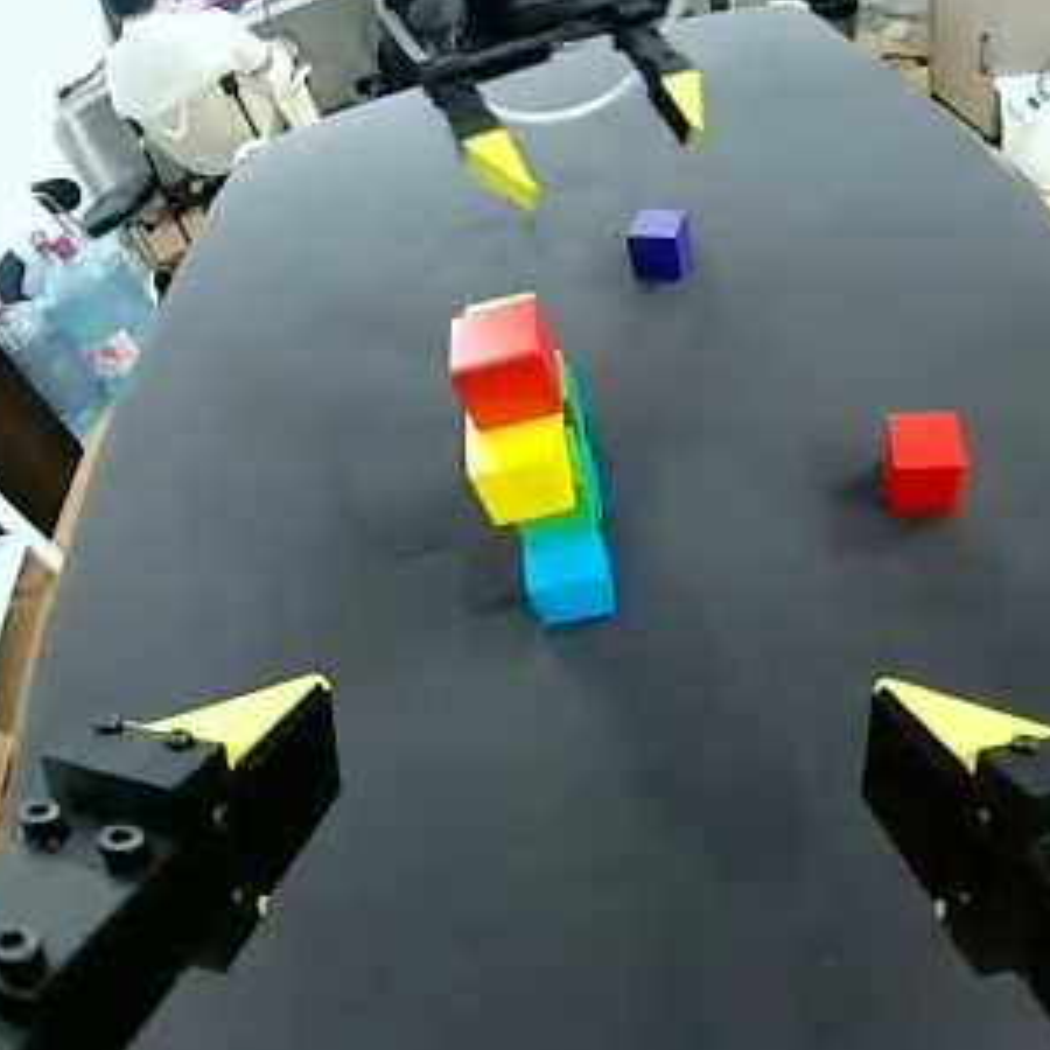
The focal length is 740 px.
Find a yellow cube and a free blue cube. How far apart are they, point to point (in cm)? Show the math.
Yellow cube: at (519, 467), depth: about 24.5 cm
Free blue cube: at (568, 565), depth: about 28.0 cm
Difference in the image plane: about 4.3 cm
Depth difference = 28.0 - 24.5 = 3.5 cm
Straight-line distance = sqrt(difference in the image plane^2 + depth difference^2) = sqrt(4.3^2 + 3.5^2) = 5.5 cm
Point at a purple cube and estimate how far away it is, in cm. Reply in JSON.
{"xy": [659, 229], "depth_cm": 42.0}
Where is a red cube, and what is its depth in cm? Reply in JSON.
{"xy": [925, 456], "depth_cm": 28.0}
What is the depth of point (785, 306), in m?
0.402
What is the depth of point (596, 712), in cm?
26.8
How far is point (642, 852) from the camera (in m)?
0.227
